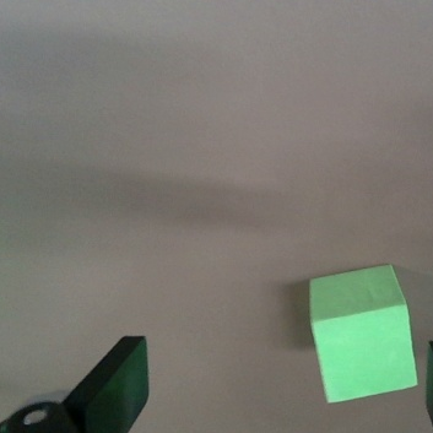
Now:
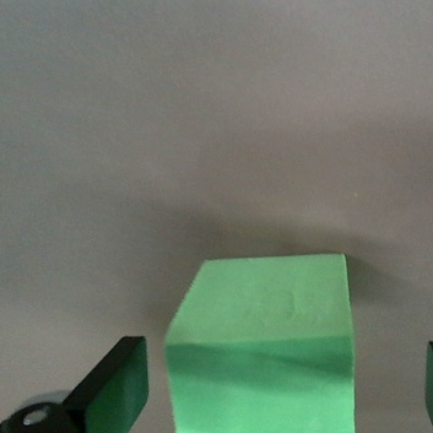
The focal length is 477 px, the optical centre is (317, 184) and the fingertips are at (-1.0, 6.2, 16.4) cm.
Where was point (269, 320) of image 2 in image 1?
[361, 305]
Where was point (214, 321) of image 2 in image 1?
[331, 310]
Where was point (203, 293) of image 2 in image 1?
[319, 296]
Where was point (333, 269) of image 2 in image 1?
[386, 273]
